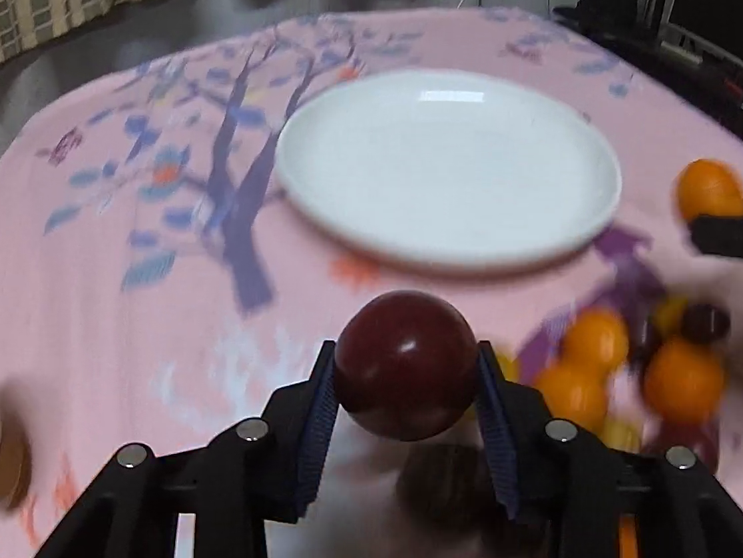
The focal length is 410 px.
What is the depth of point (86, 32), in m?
0.664
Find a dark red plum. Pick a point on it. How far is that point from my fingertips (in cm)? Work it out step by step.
Where the fingertips would meet: at (404, 359), depth ~ 13.1 cm
Dark red plum: at (406, 375), depth ~ 9.3 cm
Forward = object depth - fingertip depth = 9.3 - 13.1 = -3.8 cm
Right of the fingertips ~ 0.1 cm
Down from the fingertips ~ -0.6 cm
Total distance = sqrt(forward**2 + right**2 + down**2) = sqrt((-3.8)**2 + 0.1**2 + (-0.6)**2) = 3.8 cm
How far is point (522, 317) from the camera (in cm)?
21.7
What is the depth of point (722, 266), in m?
0.248
